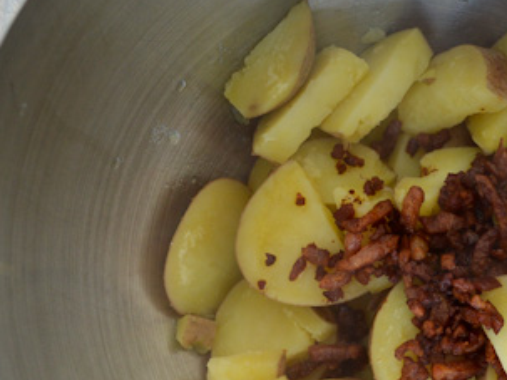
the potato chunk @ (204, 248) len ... 4.8 cm
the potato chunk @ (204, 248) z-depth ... 46.3 cm
